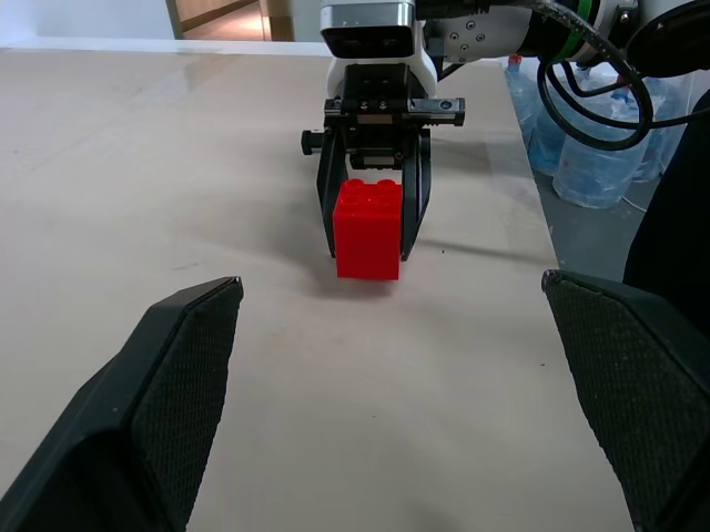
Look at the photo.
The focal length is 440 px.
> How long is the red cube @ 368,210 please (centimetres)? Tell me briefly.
The longest visible dimension of the red cube @ 368,210 is 5cm.
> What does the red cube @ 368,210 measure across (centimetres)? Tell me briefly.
From the image, the width of the red cube @ 368,210 is estimated at 3cm.
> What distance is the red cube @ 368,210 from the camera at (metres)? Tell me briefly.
Seen from the camera, the red cube @ 368,210 lies at a depth of 0.20m.
